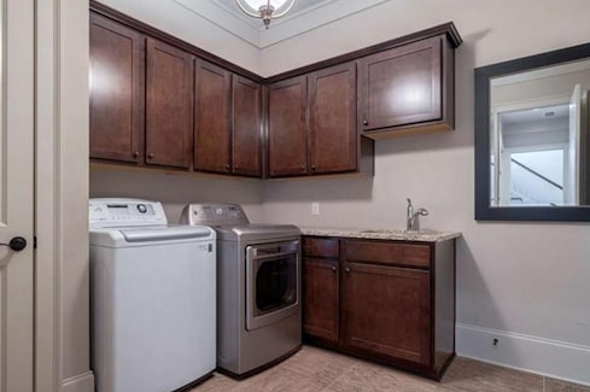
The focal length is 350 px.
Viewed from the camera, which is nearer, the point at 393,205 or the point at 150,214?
the point at 150,214

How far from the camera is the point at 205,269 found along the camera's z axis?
83.6 inches

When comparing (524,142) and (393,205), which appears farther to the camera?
(393,205)

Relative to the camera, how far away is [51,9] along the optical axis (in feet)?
5.26

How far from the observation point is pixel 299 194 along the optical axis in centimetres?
352

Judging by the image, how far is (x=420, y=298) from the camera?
89.2 inches

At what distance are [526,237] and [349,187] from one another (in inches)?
52.3

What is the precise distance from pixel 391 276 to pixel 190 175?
5.73ft

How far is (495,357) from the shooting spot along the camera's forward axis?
253 cm

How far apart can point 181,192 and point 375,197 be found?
65.8 inches

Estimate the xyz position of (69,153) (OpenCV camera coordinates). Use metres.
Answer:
(-1.14, -0.21, 1.66)

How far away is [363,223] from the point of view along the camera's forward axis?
3119mm

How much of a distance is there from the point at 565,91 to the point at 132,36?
2.78m

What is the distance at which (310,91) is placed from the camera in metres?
3.05

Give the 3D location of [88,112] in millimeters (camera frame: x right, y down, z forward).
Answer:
(-1110, -446, 1781)

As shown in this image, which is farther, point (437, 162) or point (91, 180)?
point (437, 162)

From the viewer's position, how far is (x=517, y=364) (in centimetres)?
246

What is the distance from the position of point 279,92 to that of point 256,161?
664mm

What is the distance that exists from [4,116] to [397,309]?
2.42 metres

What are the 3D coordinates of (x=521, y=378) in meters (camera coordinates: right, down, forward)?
(1.43, 1.16, 2.34)

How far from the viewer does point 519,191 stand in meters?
2.51
